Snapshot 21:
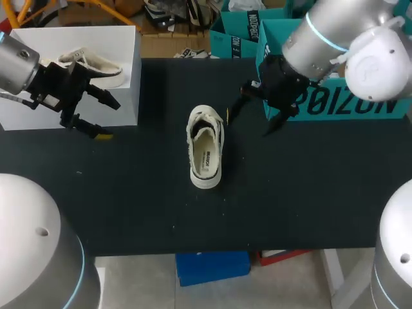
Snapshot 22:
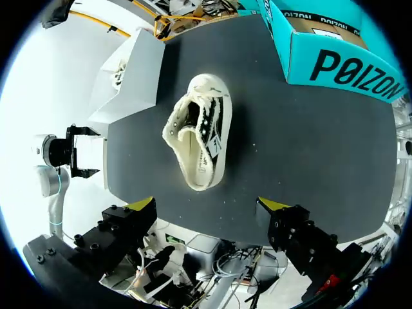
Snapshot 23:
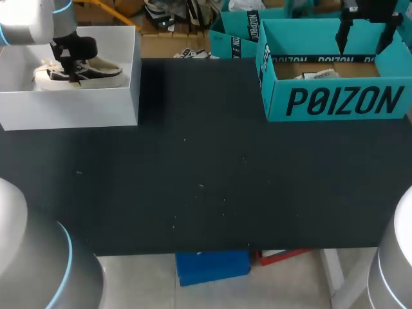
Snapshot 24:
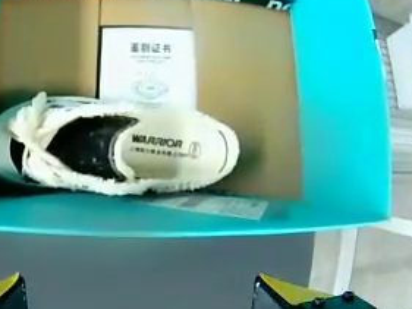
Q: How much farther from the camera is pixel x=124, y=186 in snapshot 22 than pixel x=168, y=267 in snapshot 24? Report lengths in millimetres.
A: 146 millimeters
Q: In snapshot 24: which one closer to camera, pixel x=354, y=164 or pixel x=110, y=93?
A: pixel x=354, y=164
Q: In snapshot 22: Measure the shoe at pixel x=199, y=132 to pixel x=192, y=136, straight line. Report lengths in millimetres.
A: 86 millimeters
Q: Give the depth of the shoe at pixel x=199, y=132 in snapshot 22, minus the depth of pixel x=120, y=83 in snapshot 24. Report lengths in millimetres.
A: -128 millimeters
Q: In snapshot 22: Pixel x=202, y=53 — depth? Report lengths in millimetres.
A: 327 millimeters
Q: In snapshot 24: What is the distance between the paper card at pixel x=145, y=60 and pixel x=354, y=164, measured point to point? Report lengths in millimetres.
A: 254 millimeters
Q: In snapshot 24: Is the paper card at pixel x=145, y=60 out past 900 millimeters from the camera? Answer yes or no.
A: no
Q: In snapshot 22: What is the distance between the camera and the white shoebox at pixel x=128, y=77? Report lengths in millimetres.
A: 291 millimeters
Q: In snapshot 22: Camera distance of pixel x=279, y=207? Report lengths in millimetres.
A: 77 millimeters
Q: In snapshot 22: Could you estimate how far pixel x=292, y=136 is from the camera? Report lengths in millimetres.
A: 233 millimeters
